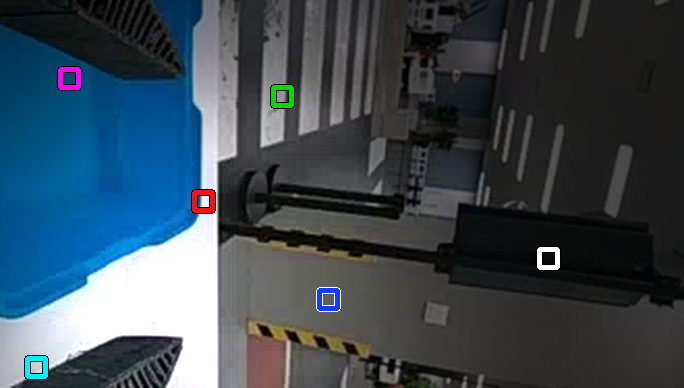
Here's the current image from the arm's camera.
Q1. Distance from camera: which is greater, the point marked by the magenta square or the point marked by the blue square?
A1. the point marked by the blue square

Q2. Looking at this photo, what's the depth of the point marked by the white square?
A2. 165.9 centimetres

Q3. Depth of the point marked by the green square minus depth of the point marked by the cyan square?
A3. 262.2 centimetres

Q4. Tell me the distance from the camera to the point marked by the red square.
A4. 62.6 centimetres

